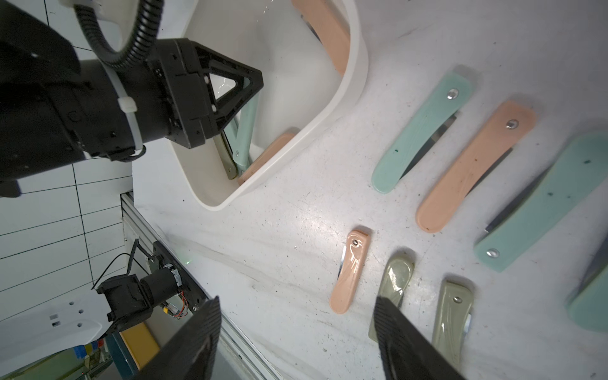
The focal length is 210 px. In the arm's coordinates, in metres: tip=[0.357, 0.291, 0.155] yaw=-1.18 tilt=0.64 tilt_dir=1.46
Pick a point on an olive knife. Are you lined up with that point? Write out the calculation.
Olive knife: pixel (224, 154)
Where the gripper would land if it went straight down: (373, 224)
Offset right in the picture ≈ -0.201 m
Offset up in the picture ≈ 0.060 m
Picture right, in the arm's axes = (cos(yaw), sin(yaw)) = (cos(-1.18), sin(-1.18)) = (0.381, -0.925)
Picture up, in the arm's axes = (-sin(yaw), cos(yaw)) = (0.925, 0.381)
Move = offset right × picture right + offset up × picture up = -0.201 × (0.381, -0.925) + 0.060 × (0.925, 0.381) = (-0.021, 0.209) m
Target = tip + move = (0.357, 0.291) + (-0.021, 0.209) = (0.336, 0.500) m
Length of the move = √((-0.021)² + 0.209²) = 0.210 m
Lined up (within 0.02 m)? 0.210 ≥ 0.02, so no
